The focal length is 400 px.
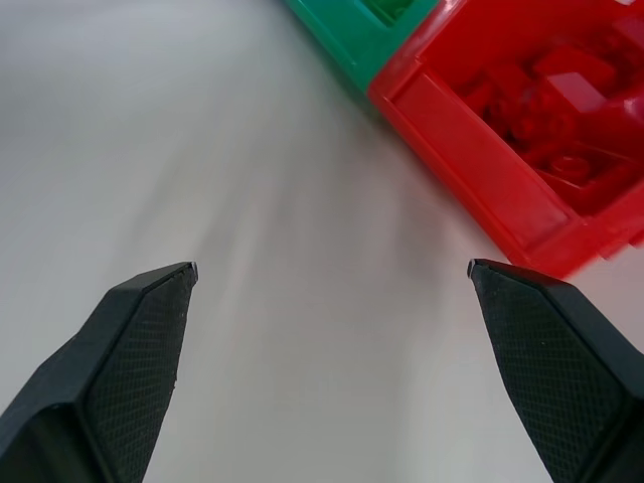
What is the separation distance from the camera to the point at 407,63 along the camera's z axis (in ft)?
0.56

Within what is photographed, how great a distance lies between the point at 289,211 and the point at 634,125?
5.72 inches

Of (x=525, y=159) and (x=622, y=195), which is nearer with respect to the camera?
(x=622, y=195)

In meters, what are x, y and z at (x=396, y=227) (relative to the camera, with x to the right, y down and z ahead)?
(0.038, -0.006, 0.184)

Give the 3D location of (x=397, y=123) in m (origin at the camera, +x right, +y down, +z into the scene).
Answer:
(0.037, -0.053, 0.178)

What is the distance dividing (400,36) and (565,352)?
0.15 m

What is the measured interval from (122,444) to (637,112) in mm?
202

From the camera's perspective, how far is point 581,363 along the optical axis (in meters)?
0.06

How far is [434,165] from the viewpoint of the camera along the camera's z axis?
0.561 feet

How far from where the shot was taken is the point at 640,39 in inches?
7.90

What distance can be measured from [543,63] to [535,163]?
0.07 meters

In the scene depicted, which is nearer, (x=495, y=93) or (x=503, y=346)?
(x=503, y=346)

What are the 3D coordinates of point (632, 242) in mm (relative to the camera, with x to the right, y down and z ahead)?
(107, 1, 133)

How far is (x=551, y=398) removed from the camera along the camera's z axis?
0.07 meters

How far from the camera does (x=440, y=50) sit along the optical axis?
0.17 metres

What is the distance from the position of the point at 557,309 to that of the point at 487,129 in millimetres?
110

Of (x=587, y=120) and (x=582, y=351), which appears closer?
(x=582, y=351)

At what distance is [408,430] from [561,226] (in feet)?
0.29

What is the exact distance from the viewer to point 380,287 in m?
0.17

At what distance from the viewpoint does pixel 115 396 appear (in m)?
0.06

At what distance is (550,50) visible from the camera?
203 millimetres

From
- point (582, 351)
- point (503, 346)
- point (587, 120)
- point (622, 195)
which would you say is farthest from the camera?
point (587, 120)

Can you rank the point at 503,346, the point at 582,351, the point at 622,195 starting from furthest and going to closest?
1. the point at 622,195
2. the point at 503,346
3. the point at 582,351
